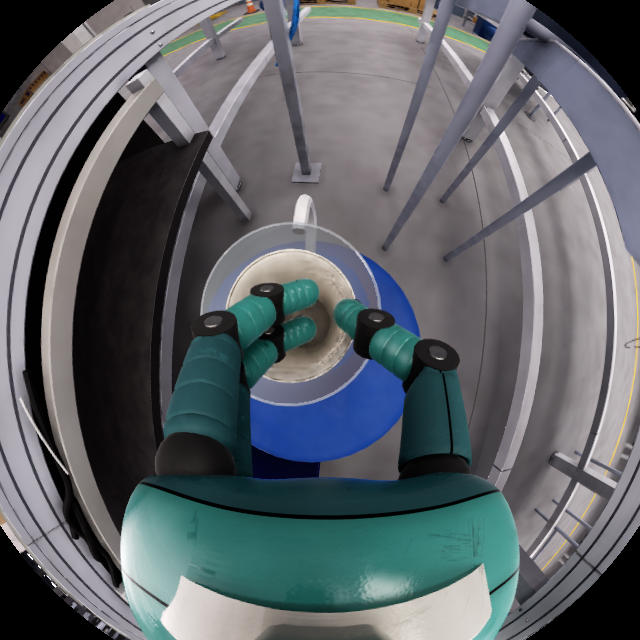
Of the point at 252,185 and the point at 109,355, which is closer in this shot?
the point at 109,355

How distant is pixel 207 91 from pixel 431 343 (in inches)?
86.25

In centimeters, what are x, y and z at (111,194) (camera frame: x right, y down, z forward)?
(-61.9, -37.2, 40.3)

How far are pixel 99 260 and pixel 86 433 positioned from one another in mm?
532

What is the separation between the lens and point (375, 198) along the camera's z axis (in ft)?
2.83

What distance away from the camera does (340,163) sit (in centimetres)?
87.8

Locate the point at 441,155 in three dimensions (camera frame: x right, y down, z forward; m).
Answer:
(0.218, -0.296, 0.296)

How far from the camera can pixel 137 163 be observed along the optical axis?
0.40m

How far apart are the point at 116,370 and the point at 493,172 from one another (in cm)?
178.8

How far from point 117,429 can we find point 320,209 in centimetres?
102.7

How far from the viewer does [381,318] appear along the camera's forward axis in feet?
0.34

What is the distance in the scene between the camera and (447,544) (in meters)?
0.02

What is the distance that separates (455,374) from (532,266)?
82.8 cm

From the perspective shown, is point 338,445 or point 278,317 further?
point 338,445

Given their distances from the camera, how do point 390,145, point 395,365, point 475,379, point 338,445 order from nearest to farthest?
point 395,365, point 338,445, point 475,379, point 390,145

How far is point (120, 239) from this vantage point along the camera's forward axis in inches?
15.29

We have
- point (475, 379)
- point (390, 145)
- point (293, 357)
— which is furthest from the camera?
point (390, 145)

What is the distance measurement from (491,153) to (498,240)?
25.24 inches

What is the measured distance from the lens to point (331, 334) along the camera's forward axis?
0.22 meters

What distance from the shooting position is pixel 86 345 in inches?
15.17

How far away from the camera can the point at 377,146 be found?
2.863 feet

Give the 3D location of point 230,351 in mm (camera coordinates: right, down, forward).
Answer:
(-28, 10, 67)

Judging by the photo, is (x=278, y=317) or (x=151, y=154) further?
(x=151, y=154)
